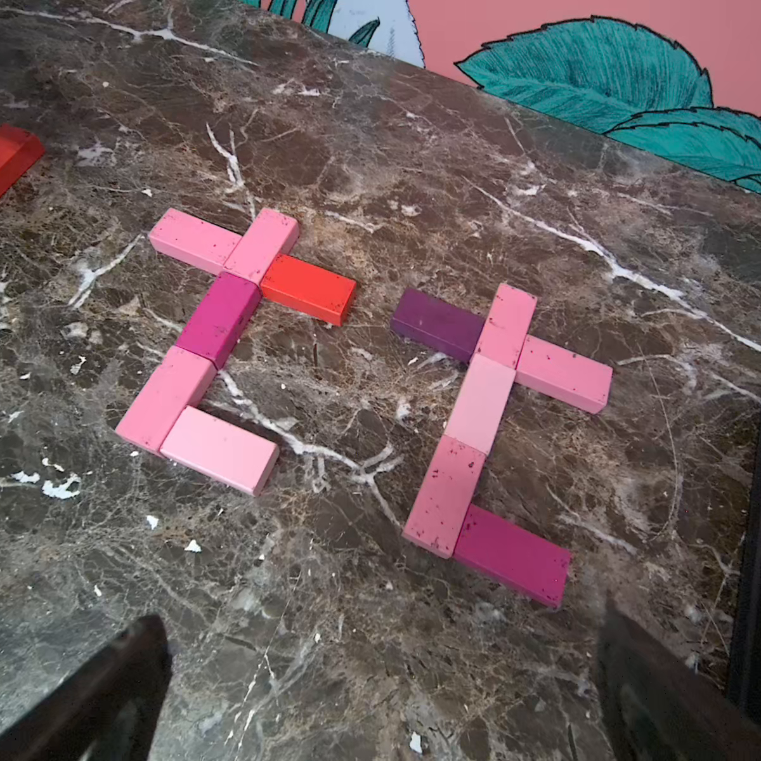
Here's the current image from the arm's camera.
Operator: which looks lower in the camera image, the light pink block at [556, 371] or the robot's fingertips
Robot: the robot's fingertips
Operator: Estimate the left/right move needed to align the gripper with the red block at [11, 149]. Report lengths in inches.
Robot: left by 11.2
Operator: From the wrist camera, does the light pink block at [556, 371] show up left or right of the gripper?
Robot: right
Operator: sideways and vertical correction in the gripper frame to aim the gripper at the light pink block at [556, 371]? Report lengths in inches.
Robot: right by 4.5; down by 1.1
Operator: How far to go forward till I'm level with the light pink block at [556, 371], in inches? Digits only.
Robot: 7.8
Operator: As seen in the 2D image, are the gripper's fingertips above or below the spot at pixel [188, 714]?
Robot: above
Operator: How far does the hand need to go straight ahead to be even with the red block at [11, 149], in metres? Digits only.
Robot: 0.302
